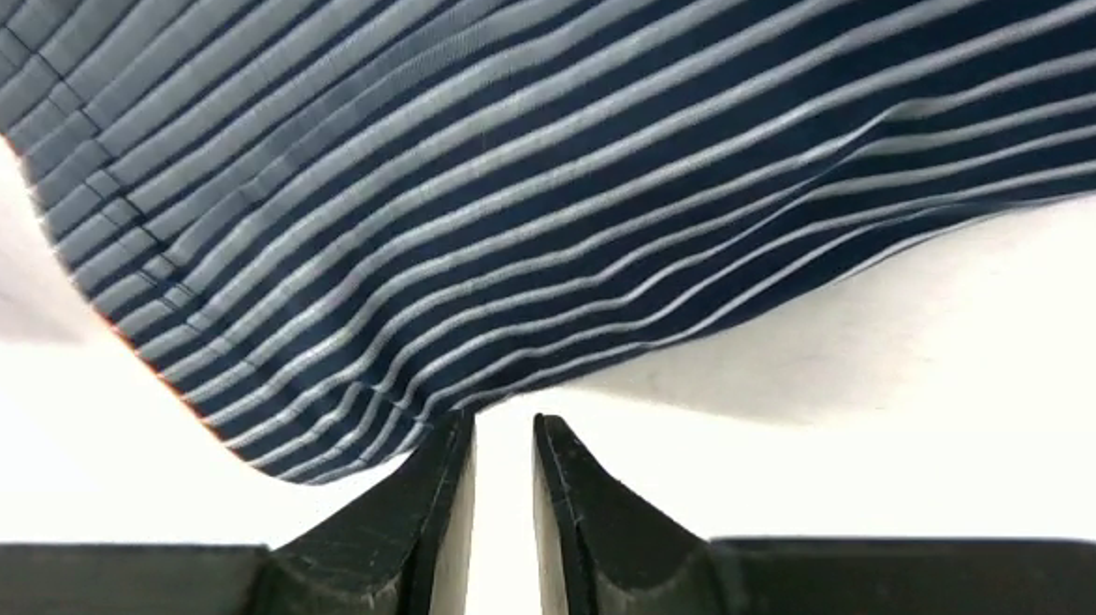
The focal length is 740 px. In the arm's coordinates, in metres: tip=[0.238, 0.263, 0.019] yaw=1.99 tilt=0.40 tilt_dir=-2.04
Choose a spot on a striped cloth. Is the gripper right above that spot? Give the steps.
Striped cloth: pixel (389, 154)
Spot straight below the gripper: (497, 400)
Error right in the image ≈ -0.019 m
Error up in the image ≈ 0.052 m
Image right, in the arm's axes = (cos(yaw), sin(yaw)) = (cos(1.99), sin(1.99)) = (-0.407, 0.913)
Image up, in the arm's axes = (-sin(yaw), cos(yaw)) = (-0.913, -0.407)
Move = error right × image right + error up × image up = -0.019 × (-0.407, 0.913) + 0.052 × (-0.913, -0.407) = (-0.040, -0.039) m
New position = tip + move = (0.238, 0.263) + (-0.040, -0.039) = (0.198, 0.224) m
Length of the move = √((-0.040)² + (-0.039)²) = 0.056 m
Lined up (within 0.02 m)? 0.056 ≥ 0.02, so no
